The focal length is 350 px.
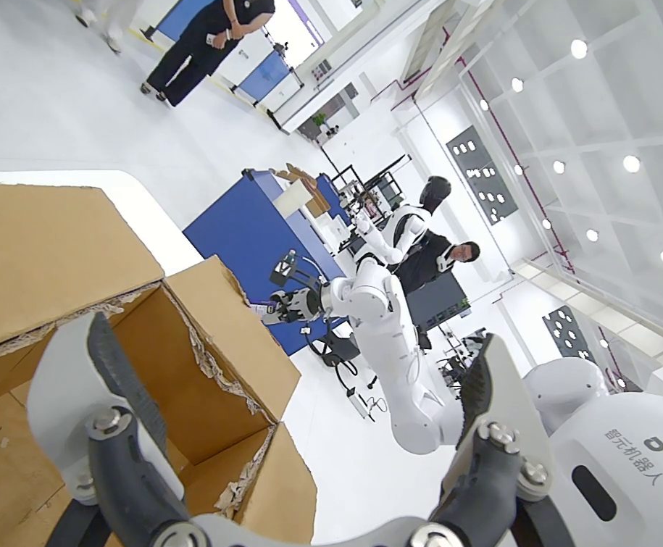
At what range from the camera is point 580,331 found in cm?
619.6

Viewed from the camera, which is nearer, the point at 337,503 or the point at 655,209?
the point at 337,503

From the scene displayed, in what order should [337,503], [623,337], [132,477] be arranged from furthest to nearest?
1. [623,337]
2. [337,503]
3. [132,477]

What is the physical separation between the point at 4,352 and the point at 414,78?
762.3 centimetres

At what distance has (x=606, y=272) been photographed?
572.5 centimetres

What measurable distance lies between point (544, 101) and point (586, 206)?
171.2 centimetres

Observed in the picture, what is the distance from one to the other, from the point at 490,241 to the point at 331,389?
16.109 feet

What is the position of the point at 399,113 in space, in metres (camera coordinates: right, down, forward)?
(1.219, -2.870, 6.679)

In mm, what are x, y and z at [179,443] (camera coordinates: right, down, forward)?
(-209, 231, 434)

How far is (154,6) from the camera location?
3.751 m

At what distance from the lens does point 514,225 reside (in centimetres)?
669.5

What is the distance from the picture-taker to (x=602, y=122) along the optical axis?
4.398 meters

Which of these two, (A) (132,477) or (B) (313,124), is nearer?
(A) (132,477)

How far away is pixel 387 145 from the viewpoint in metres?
6.711

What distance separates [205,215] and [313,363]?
81.00 inches

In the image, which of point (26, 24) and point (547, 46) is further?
point (547, 46)

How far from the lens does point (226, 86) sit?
211.05 inches

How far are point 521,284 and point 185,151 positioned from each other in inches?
230.58

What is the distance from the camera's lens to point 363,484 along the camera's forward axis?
96.18 inches

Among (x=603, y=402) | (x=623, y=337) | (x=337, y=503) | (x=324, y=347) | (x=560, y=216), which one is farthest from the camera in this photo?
(x=560, y=216)

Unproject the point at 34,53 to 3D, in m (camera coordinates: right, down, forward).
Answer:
(-1.817, -1.370, 2.043)

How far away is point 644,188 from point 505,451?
5660mm

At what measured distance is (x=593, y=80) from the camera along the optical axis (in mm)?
4126
